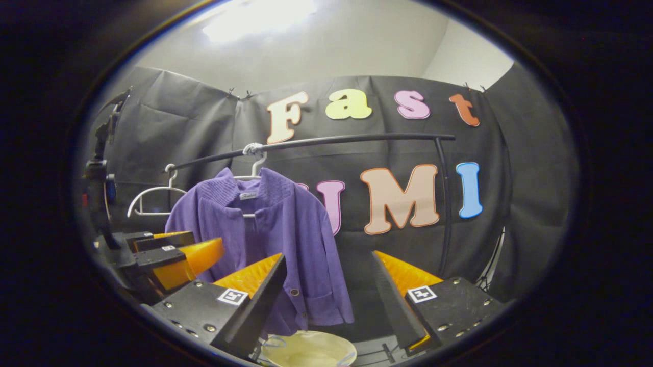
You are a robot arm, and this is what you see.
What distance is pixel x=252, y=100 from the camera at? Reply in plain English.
90.6 cm from the camera.

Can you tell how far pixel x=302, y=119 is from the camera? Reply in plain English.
Pixel x=302, y=119 sits about 77.6 cm away.

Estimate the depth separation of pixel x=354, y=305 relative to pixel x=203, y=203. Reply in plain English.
It's 35.8 cm farther away.

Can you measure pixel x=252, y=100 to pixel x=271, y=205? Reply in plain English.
That's roughly 100.8 cm.

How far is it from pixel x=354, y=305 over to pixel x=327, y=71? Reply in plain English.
Around 154.6 cm.

